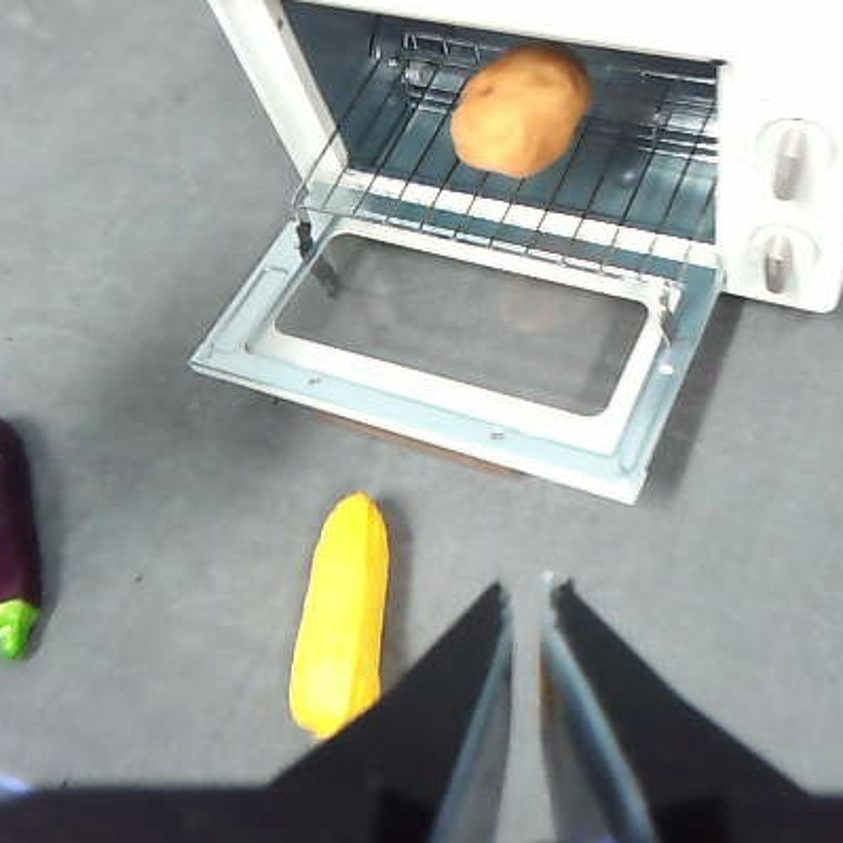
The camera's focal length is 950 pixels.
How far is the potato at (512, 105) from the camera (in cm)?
53.8
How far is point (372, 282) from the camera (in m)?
0.659
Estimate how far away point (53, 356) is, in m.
0.666
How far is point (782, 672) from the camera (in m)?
0.492
